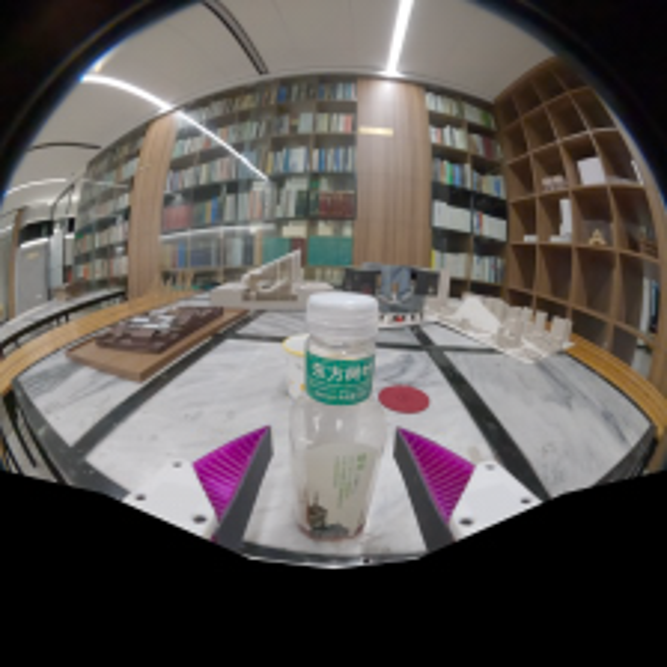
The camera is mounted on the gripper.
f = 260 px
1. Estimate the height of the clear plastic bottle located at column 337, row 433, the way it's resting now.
It's 20.4 cm tall.
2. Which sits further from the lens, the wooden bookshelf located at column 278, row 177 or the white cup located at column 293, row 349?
The wooden bookshelf, by depth.
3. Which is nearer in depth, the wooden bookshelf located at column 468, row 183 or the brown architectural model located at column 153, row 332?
The brown architectural model, by the look of it.
